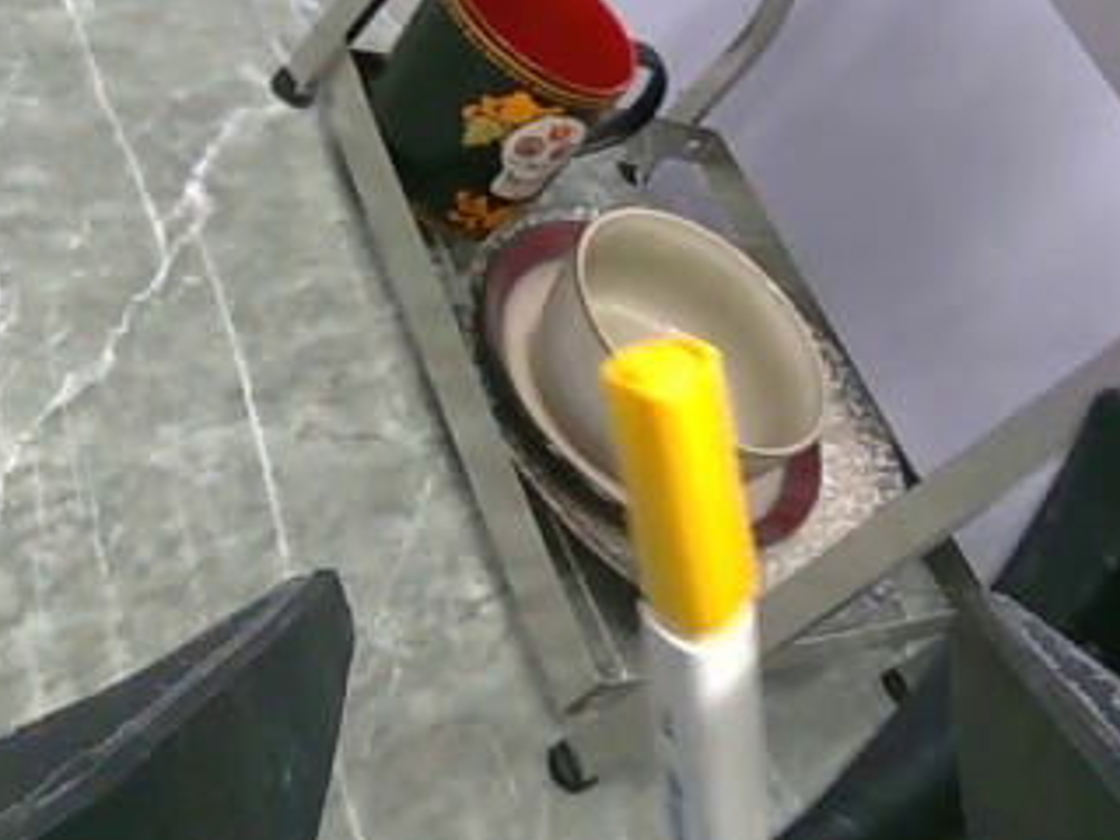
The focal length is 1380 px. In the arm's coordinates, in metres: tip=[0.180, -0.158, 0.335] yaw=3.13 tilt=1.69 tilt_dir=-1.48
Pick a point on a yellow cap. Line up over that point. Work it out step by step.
Yellow cap: pixel (666, 383)
Spot straight below the gripper: (651, 616)
Error right in the image: about -0.015 m
Error up in the image: about 0.008 m
Image right, in the arm's axes = (cos(yaw), sin(yaw)) = (cos(3.13), sin(3.13)) = (-1.000, 0.012)
Image up, in the arm's axes = (-sin(yaw), cos(yaw)) = (-0.012, -1.000)
Move = error right * image right + error up * image up = -0.015 * (-1.000, 0.012) + 0.008 * (-0.012, -1.000) = (0.015, -0.008) m
Goal = tip + move = (0.180, -0.158) + (0.015, -0.008) = (0.195, -0.166) m
Distance to move = sqrt(0.015^2 + (-0.008)^2) = 0.017 m
Lined up already (within 0.02 m)? 0.017 < 0.02, so yes
